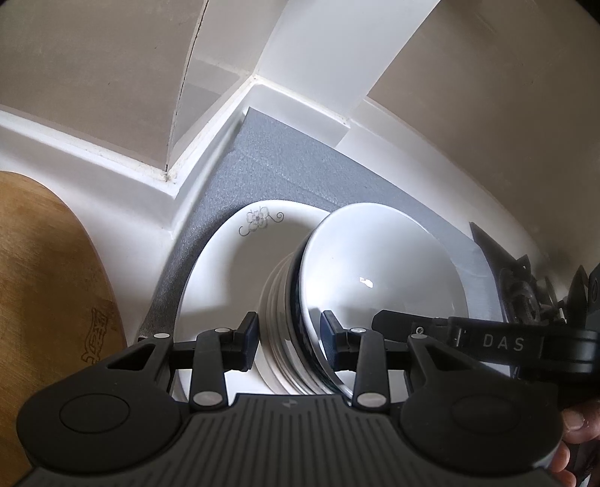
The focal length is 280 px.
The distance from the camera to point (401, 205) is 394 millimeters.
Between the grey mat @ (284, 168) and the top bowl @ (379, 270), the lens is nearest to the top bowl.
The distance separating the top bowl @ (379, 270) and the gas burner @ (525, 295) is roughly 472 millimeters.
The white square plate @ (217, 270) has a depth from the camera of 186 millimeters.
A straight line from point (356, 26) to point (401, 205) would be 261 millimeters long.
Measured from the camera, the gas burner @ (525, 295) is 414 millimeters away.
Along the camera's viewing axis, point (481, 87) is 366 millimeters out.
The distance from the camera to point (236, 293) is 194 millimeters.
